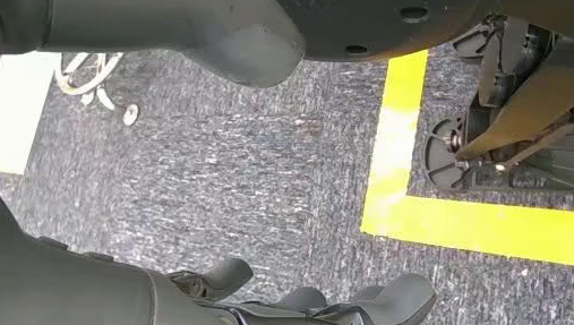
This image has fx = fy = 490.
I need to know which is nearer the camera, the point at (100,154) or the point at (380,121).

The point at (380,121)

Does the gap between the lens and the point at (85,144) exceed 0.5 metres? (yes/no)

Yes

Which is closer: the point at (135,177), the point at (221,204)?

The point at (221,204)

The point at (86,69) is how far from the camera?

~1.249 metres

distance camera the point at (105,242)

~1.119 metres

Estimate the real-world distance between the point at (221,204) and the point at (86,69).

~0.589 metres

